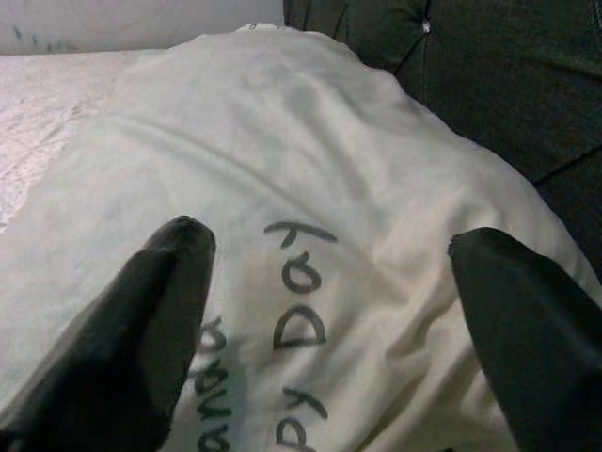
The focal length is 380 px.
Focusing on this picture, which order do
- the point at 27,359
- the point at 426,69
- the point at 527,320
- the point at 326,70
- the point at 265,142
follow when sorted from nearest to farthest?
the point at 527,320, the point at 27,359, the point at 265,142, the point at 326,70, the point at 426,69

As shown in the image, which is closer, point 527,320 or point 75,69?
point 527,320

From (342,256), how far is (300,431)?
0.237 feet

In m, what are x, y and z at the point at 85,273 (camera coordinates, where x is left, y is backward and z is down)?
(0.091, -0.160, 0.021)

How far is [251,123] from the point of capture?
22.0 centimetres

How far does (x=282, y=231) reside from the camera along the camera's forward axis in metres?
0.17

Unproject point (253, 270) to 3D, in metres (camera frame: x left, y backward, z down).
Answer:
(0.020, -0.162, 0.020)

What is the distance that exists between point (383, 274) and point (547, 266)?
0.264ft

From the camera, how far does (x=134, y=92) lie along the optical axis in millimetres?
278

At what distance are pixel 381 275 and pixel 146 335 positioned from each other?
0.356 ft

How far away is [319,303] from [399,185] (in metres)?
0.07

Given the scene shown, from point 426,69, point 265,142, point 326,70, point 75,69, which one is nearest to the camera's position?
point 265,142

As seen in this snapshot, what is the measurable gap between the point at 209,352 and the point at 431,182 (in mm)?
118

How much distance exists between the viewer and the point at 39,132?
2.185ft

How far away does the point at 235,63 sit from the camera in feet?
1.00

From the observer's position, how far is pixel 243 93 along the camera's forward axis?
0.25 metres

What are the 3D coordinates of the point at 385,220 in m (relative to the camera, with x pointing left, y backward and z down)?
(-0.036, -0.165, -0.001)

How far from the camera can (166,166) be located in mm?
207

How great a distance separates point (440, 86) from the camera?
1.244 feet

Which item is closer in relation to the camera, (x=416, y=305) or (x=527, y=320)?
(x=527, y=320)

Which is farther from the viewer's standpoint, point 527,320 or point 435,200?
point 435,200

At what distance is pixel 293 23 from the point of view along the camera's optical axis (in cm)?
99.1

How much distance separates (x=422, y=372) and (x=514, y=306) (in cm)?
7.6
